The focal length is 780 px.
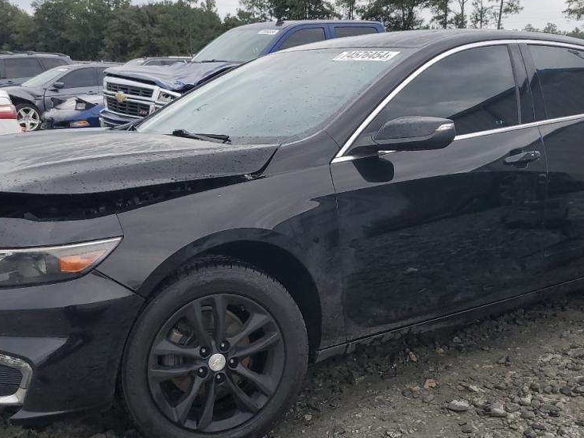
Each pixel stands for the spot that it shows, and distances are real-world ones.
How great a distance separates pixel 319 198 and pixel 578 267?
175 centimetres

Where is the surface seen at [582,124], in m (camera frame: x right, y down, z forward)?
(1.50, -0.49, 4.09)

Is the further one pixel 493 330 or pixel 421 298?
pixel 493 330

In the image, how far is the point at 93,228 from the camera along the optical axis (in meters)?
2.61

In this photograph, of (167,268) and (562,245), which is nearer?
(167,268)

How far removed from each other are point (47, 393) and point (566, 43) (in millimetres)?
3249

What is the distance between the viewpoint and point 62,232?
2571mm

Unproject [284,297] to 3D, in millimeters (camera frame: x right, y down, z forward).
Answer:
(-31, 301, 2971)

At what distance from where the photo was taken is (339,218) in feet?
10.2

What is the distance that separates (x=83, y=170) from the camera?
2708mm

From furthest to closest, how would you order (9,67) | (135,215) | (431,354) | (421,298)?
1. (9,67)
2. (431,354)
3. (421,298)
4. (135,215)

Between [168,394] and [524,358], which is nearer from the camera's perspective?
[168,394]

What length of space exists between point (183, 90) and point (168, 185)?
23.4 feet

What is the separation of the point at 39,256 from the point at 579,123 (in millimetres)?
2841

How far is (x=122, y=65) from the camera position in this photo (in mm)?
14763

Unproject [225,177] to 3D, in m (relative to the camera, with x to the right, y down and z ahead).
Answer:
(-0.25, -0.16, 2.91)

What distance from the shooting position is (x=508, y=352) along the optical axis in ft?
13.4

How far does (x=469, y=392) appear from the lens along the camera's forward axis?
3594 millimetres

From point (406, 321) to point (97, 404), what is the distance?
4.57 ft

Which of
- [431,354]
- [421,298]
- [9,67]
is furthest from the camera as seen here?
[9,67]

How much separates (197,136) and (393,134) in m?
0.93

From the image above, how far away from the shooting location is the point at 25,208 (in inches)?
104

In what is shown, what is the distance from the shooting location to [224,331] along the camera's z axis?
112 inches
